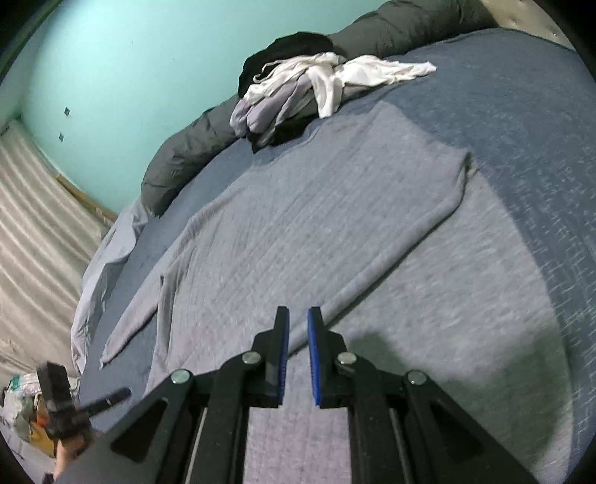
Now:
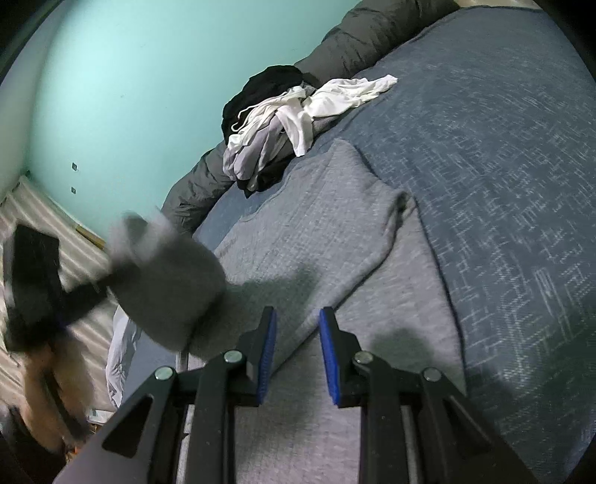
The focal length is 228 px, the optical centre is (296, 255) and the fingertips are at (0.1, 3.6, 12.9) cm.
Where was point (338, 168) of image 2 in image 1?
[388, 124]
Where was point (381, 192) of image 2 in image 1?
[447, 149]
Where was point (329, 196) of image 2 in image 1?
[378, 148]
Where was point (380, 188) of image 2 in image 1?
[442, 146]
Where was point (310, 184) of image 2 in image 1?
[349, 137]
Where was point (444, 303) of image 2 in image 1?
[528, 250]
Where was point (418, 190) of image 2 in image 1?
[477, 156]
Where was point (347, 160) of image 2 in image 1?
[399, 119]
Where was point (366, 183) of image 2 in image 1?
[428, 140]
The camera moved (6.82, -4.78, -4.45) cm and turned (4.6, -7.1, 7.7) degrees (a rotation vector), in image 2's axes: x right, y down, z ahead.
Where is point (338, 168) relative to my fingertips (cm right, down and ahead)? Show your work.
In image 1: (388, 124)
Lens distortion: too large to triangulate
Depth by eye ≈ 28.1 cm
Right of the camera ≈ 5.5 cm
Down from the camera ≈ -11.4 cm
Offset = (right, down, depth) − fingertips = (5.5, -11.4, 28.1) − (0.1, 3.6, 12.9) = (5.4, -15.0, 15.2) cm
If I closed now, would that point be between the fingertips? no
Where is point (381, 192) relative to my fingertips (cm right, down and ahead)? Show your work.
In image 1: (447, 149)
Lens distortion: too large to triangulate
Depth by eye ≈ 20.3 cm
Right of the camera ≈ 8.2 cm
Down from the camera ≈ -6.0 cm
Offset = (right, down, depth) − fingertips = (8.2, -6.0, 20.3) − (0.1, 3.6, 12.9) = (8.1, -9.6, 7.4) cm
If I closed now, would that point be between the fingertips? no
